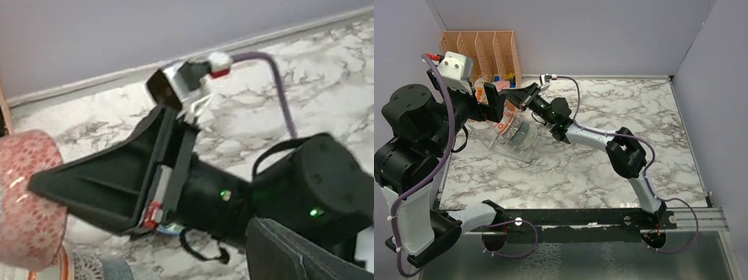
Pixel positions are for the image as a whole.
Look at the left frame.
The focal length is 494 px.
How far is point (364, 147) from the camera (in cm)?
79.1
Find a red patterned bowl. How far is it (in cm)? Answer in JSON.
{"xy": [15, 202], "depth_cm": 35.6}
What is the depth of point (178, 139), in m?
0.380
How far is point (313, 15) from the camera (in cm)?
95.7
